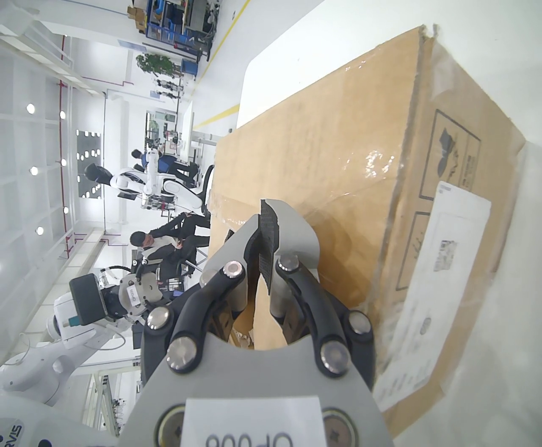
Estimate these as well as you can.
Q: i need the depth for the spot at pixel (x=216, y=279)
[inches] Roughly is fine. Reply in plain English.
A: It's about 3 inches away.
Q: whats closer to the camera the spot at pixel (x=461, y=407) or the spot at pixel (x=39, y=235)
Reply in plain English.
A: The nearer one is the spot at pixel (x=461, y=407).
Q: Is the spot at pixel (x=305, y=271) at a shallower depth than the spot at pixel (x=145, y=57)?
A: yep
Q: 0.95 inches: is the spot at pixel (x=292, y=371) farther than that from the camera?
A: yep
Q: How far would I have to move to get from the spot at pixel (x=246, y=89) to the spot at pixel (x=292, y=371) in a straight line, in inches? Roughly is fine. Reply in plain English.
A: About 31 inches.
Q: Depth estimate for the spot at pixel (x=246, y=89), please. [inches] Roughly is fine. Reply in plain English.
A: The spot at pixel (x=246, y=89) sits about 27 inches away.
